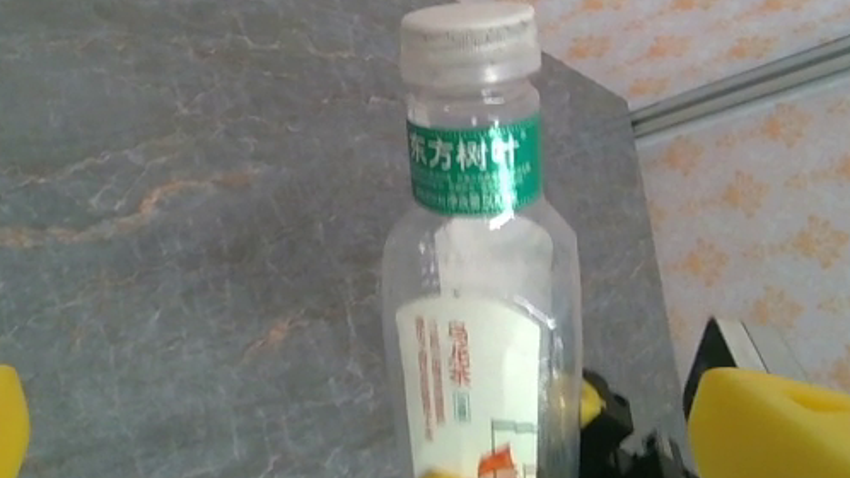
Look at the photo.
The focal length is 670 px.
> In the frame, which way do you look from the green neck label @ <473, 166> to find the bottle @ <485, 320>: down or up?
down
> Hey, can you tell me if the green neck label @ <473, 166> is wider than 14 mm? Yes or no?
yes
